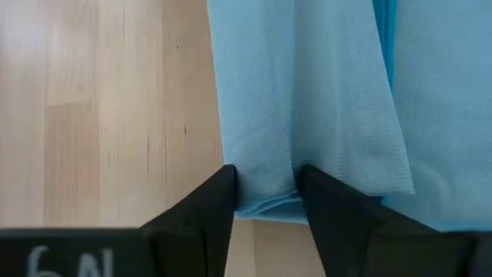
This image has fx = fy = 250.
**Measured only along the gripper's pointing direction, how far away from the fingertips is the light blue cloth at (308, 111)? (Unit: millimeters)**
14 millimeters or so.

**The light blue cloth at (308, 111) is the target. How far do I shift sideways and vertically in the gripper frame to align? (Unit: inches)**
The gripper should go 0.7 inches right and 1.1 inches up.

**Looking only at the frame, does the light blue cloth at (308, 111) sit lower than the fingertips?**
No.

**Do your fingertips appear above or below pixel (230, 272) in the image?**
In the image, the fingertips are above pixel (230, 272).

